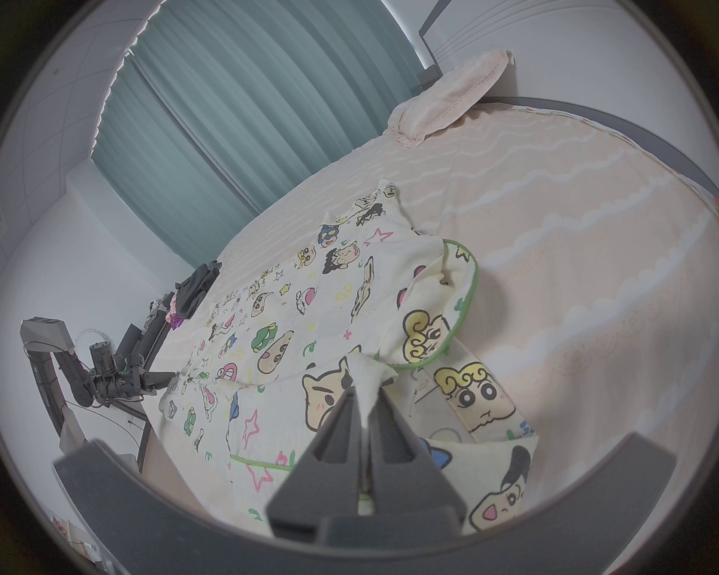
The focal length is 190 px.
Q: Please tell me the depth of point (290, 416) as seen from the camera. Measure in cm.
A: 9.9
Q: Please tell me the depth of point (293, 242) as seen from the camera. Measure in cm.
A: 41.5
Q: Please tell me the depth of point (336, 128) as seen from the camera. Measure in cm.
A: 114.0
Q: Please tell me the depth of point (515, 391) as seen from the camera. Measure in cm.
A: 7.9
Q: Please tell me the depth of point (420, 239) as seen from the camera. Measure in cm.
A: 12.6
Q: Please tell me the depth of point (338, 143) as seen from the camera. Measure in cm.
A: 122.0
